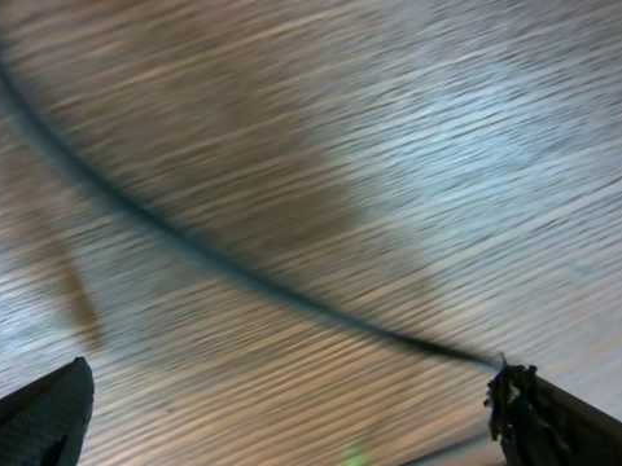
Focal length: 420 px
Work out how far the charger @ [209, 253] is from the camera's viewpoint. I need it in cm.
9.8

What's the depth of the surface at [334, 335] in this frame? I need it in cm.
13.3

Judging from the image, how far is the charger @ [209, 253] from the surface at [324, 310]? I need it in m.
0.042

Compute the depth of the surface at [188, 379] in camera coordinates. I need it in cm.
12.1

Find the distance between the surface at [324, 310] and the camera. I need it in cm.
12.3

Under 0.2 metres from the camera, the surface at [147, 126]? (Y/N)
Y

